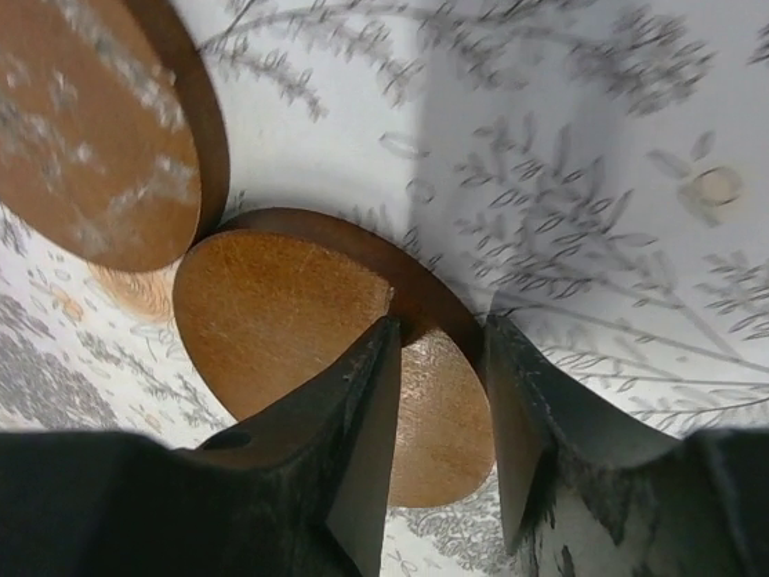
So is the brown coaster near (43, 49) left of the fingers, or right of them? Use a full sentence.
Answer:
The side of the gripper that the brown coaster near (43, 49) is on is the left.
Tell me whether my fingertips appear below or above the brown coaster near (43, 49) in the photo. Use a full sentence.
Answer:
In the photo, the fingertips are below the brown coaster near (43, 49).
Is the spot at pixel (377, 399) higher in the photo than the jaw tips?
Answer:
No.
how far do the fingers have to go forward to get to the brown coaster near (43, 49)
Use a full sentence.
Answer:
The approach depth from the fingertips to the brown coaster near (43, 49) is about 4.9 centimetres.
